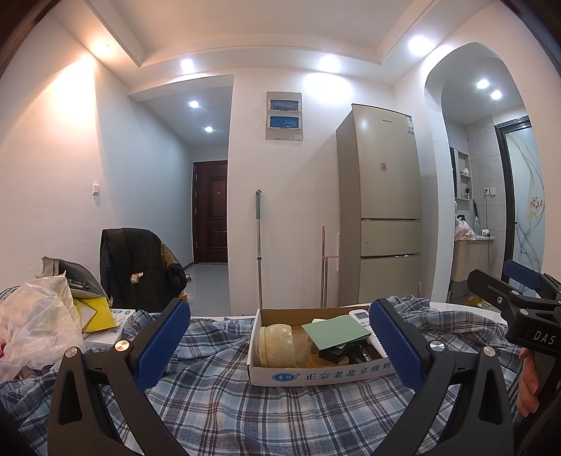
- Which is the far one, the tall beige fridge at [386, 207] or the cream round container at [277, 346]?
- the tall beige fridge
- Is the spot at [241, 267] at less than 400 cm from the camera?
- yes
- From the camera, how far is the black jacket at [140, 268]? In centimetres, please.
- 121.1 cm
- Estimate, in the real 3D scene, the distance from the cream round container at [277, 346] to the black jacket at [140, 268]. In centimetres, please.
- 133.6 cm
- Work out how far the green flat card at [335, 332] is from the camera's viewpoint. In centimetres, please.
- 31.3 cm
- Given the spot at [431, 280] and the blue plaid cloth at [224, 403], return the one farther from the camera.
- the spot at [431, 280]
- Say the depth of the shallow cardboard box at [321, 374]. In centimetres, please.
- 23.6 cm
